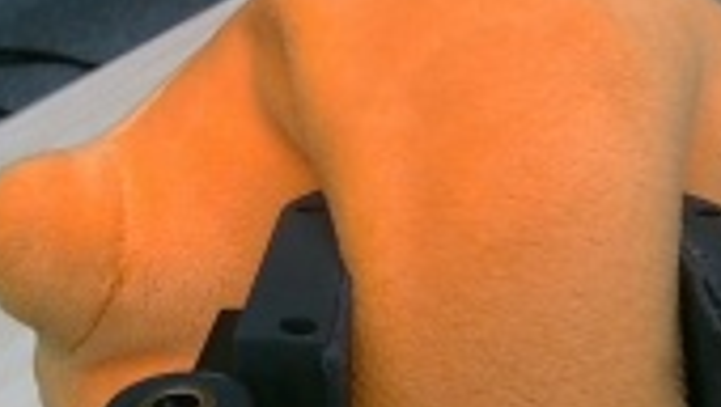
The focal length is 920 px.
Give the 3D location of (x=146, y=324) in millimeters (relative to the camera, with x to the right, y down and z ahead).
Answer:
(-26, 15, 116)

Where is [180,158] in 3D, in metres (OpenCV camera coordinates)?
(-0.024, -0.006, 0.124)

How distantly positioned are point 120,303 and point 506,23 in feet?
0.192

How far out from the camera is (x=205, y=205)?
11.9 centimetres

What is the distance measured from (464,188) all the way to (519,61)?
1.7 cm

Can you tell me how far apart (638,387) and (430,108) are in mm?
36

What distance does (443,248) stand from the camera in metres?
0.088

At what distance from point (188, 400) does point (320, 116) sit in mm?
40

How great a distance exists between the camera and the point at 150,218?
0.119 metres

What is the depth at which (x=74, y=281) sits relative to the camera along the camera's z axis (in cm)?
11.5

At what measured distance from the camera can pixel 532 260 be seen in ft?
0.279

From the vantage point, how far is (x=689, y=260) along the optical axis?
0.286 ft

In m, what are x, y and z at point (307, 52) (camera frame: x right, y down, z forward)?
(-0.006, -0.018, 0.110)

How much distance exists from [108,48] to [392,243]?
1.462m

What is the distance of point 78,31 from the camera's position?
151.2cm

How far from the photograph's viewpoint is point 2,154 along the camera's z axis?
42.4 centimetres

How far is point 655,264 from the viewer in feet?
0.280
